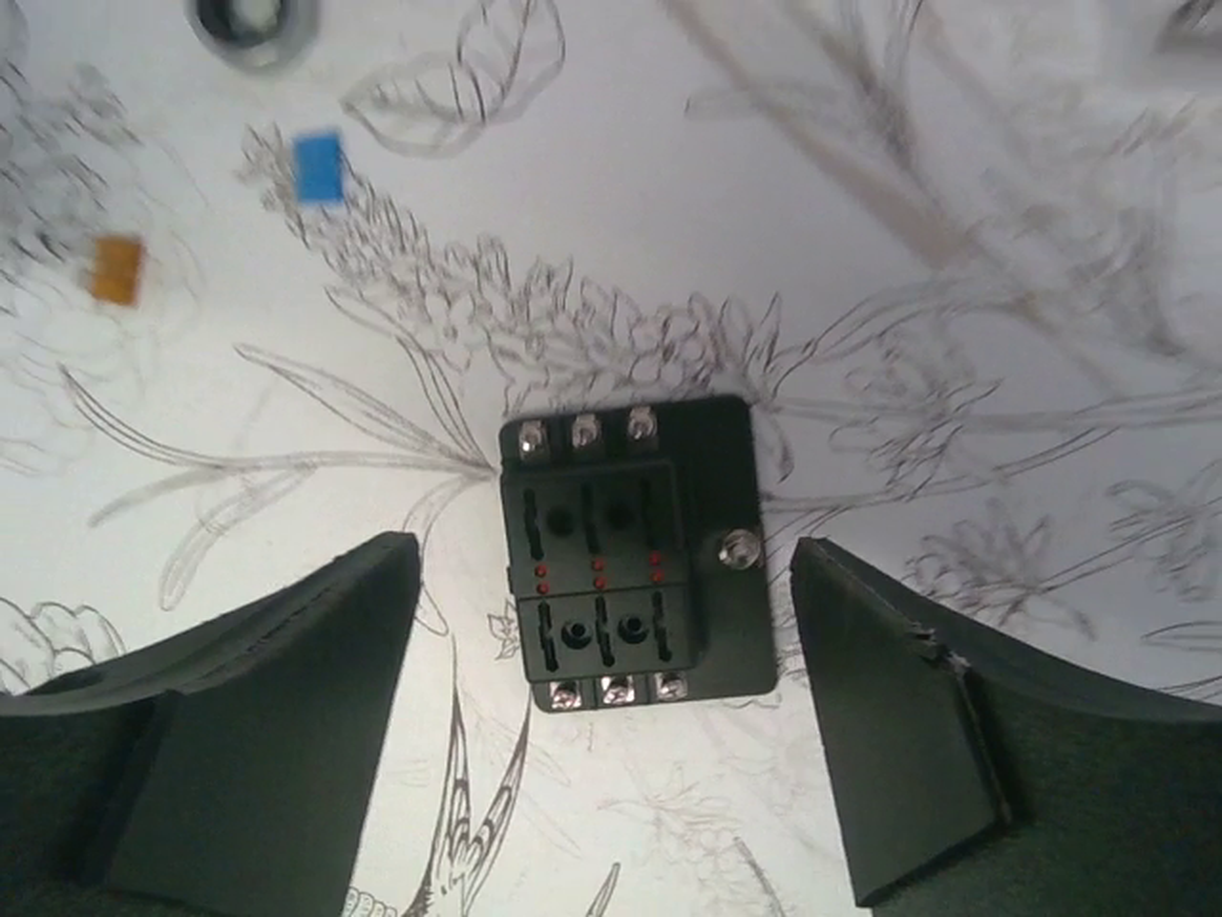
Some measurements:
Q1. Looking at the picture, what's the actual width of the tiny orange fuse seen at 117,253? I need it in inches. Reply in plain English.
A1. For the tiny orange fuse seen at 117,253, the width is 0.6 inches.

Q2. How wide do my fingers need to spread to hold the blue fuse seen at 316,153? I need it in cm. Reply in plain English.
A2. The real width of the blue fuse seen at 316,153 is roughly 1.4 centimetres.

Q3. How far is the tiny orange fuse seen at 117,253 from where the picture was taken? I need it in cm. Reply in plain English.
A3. The z-distance from the camera to the tiny orange fuse seen at 117,253 is 22.1 centimetres.

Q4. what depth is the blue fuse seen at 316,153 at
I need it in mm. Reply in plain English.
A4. The blue fuse seen at 316,153 is at a depth of 212 millimetres.

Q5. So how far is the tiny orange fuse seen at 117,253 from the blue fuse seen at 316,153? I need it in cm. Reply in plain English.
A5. The tiny orange fuse seen at 117,253 and the blue fuse seen at 316,153 are 6.8 centimetres apart.

